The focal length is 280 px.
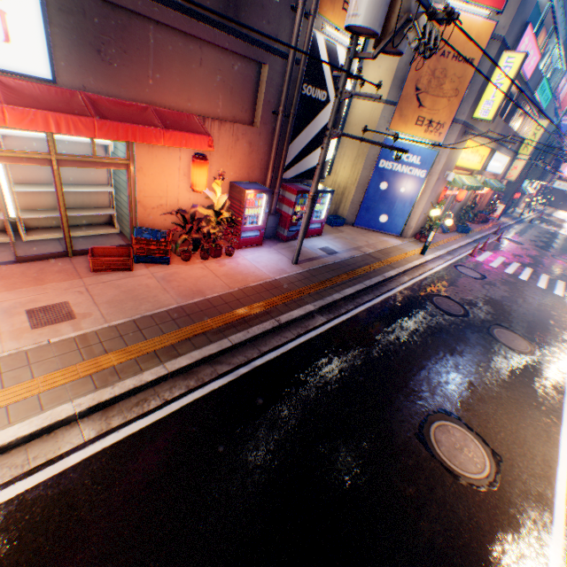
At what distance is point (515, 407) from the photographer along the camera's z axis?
257 inches

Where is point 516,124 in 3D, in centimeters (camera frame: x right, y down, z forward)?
(1737, -1188, 2117)

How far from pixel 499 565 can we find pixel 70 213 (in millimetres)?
11456

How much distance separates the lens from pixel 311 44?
8.56 metres

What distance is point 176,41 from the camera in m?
6.68

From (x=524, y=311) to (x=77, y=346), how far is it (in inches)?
579

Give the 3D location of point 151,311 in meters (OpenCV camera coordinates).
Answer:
(-2.93, 0.62, 6.27)

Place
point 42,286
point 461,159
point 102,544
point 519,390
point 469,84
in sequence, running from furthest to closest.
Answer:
point 461,159
point 469,84
point 519,390
point 42,286
point 102,544

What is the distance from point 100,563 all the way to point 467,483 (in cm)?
532

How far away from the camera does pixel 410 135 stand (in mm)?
13031

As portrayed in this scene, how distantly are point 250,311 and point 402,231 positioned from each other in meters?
11.8

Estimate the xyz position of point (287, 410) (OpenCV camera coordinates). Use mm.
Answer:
(72, 2309, 5148)

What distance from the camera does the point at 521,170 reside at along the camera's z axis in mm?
29562

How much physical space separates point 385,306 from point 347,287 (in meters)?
1.37

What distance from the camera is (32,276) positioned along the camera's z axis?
20.9 feet

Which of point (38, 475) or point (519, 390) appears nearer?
point (38, 475)

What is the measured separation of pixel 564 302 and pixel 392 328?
11.2 meters

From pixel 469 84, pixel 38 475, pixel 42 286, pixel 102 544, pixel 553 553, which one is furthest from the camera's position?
pixel 469 84

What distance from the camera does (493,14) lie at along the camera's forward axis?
11055 millimetres

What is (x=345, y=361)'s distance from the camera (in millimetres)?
6574

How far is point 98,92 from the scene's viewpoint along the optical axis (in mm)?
6207

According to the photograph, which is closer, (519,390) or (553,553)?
(553,553)

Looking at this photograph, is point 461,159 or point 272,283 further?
point 461,159
